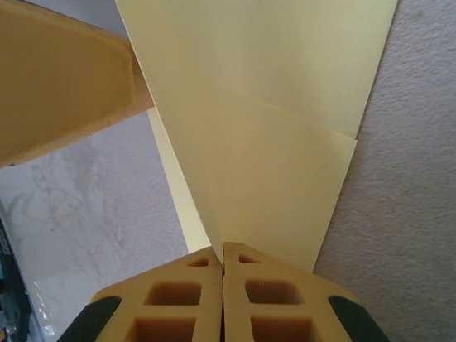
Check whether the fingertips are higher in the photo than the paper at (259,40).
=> no
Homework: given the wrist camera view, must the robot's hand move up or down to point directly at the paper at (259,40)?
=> up
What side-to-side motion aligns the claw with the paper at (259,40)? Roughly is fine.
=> right: 10 millimeters
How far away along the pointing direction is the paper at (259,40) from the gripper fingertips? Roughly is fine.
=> 32 millimeters
